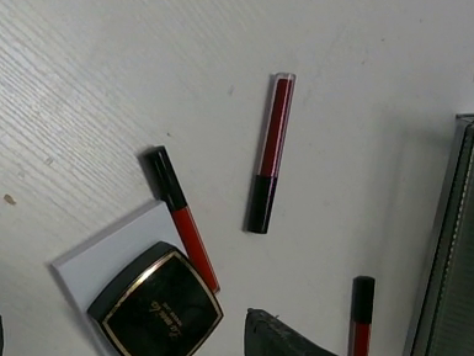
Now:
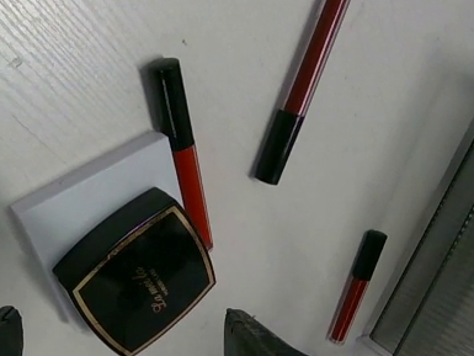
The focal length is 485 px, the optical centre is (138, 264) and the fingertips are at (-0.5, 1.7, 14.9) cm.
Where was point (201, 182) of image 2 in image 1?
[199, 235]
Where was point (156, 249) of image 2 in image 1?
[166, 287]
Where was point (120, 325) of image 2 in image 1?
[145, 354]
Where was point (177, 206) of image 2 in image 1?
[179, 252]
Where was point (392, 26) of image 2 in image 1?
[340, 102]
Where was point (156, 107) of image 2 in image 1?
[154, 182]
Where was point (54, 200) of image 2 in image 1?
[84, 254]
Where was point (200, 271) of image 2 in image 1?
[207, 305]
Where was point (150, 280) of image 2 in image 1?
[164, 312]
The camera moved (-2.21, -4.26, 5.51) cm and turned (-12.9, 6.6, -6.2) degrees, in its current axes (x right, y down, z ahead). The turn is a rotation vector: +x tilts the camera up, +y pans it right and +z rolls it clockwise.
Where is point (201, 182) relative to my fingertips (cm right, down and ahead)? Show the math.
Match in image 1: (199, 235)
Lens distortion: small
Corrected for the turn = (199, 235) rotated by (12.9, -6.6, 6.2) degrees = (153, 127)
Parallax in y = 127 - 182 = -55 px
Pixels from centre = 127 - 264 = -137 px
Depth = (focal length * move down - pixels from centre * move ahead) / parallax = (485 * (-4.26) - (-137) * 5.51) / (-55) = (-2066.1 - (-754.87)) / (-55) = -1311.23 / (-55) = 23.8 cm
Right of the camera = (x - centre x) * depth / focal length = (201 - 138) * 23.8 / 485 = 3.1 cm
Down from the camera = (y - centre y) * depth / focal length = (182 - 264) * 23.8 / 485 = -4.0 cm
From the fingertips = (right, down, depth) - fingertips = (3.1, -4.0, 23.8) - (-0.5, 1.7, 14.9) = (3.6, -5.7, 8.9) cm
Between the fingers? no
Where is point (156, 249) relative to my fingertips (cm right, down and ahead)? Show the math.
Match in image 1: (166, 287)
Lens distortion: small
Corrected for the turn = (166, 287) rotated by (12.9, -6.6, 6.2) degrees = (113, 177)
Parallax in y = 177 - 249 = -72 px
Pixels from centre = 177 - 264 = -87 px
Depth = (focal length * move down - pixels from centre * move ahead) / parallax = (485 * (-4.26) - (-87) * 5.51) / (-72) = (-2066.1 - (-479.37)) / (-72) = -1586.73 / (-72) = 22.0 cm
Right of the camera = (x - centre x) * depth / focal length = (156 - 138) * 22.0 / 485 = 0.8 cm
Down from the camera = (y - centre y) * depth / focal length = (249 - 264) * 22.0 / 485 = -0.7 cm
From the fingertips = (right, down, depth) - fingertips = (0.8, -0.7, 22.0) - (-0.5, 1.7, 14.9) = (1.3, -2.4, 7.1) cm
Between the fingers? no
